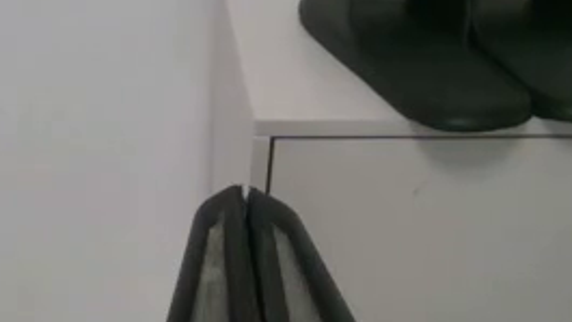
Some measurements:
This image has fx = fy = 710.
**Can you tell how far the spot at x=506, y=126 is from the camera? Round it.**
40 centimeters

**Distance from camera to the spot at x=3, y=314: does it exceed 40 centimeters?**
yes

**Can you tell how much farther the camera is from the spot at x=156, y=303 than from the spot at x=391, y=258? Round it.**
35 centimeters

**Say which is nearer to the lens: the spot at x=35, y=52 or the spot at x=473, y=320.**
the spot at x=473, y=320

**How far is the spot at x=232, y=55 from where the picture was taken? Round it.**
49 centimeters

**What's the 3D distance the spot at x=391, y=258 to the spot at x=473, y=320? Round it.**
10 centimeters

**Calculate the distance from the spot at x=156, y=303 to the spot at x=506, y=126. Round it.**
51 centimeters

